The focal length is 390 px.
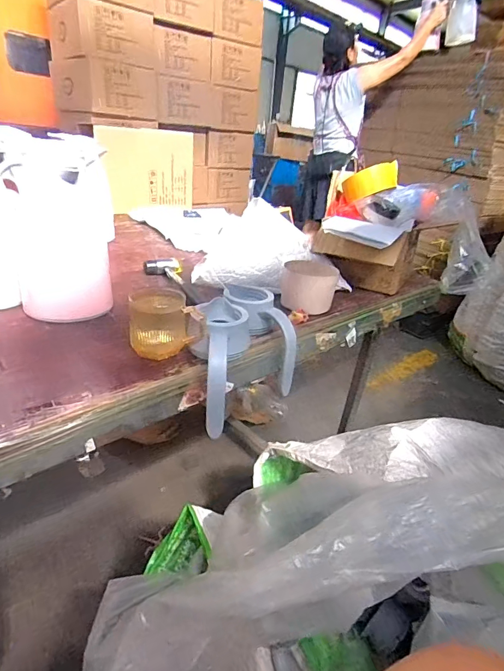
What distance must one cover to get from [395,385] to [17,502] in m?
1.66

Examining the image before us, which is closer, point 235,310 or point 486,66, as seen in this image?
point 235,310

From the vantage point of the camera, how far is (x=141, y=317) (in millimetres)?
529

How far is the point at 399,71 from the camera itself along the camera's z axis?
2329mm

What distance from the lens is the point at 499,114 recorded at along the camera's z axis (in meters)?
1.97

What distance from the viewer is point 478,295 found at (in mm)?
2010

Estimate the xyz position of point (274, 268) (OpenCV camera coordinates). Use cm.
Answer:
(4.8, -14.1, 82.1)

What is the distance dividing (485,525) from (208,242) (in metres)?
0.90

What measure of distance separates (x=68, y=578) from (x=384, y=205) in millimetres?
1177

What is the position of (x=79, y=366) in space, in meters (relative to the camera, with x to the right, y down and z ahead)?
(-0.232, 0.042, 0.530)

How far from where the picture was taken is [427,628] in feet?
1.93

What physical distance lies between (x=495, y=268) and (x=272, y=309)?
1.75 metres

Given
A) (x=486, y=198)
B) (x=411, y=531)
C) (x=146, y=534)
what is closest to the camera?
(x=411, y=531)

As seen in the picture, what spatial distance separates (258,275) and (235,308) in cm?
21.6

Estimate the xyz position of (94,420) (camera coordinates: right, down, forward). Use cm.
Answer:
(-18.3, 9.8, 45.8)

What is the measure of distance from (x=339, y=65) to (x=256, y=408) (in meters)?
2.01

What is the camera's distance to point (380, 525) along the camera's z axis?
538 mm

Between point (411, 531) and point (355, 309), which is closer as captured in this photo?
point (411, 531)

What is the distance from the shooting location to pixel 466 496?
1.794ft

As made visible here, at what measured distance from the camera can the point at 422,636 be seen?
0.59 meters

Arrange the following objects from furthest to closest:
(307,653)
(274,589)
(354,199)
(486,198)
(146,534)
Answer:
1. (486,198)
2. (146,534)
3. (354,199)
4. (307,653)
5. (274,589)

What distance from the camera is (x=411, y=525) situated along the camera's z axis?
533 mm
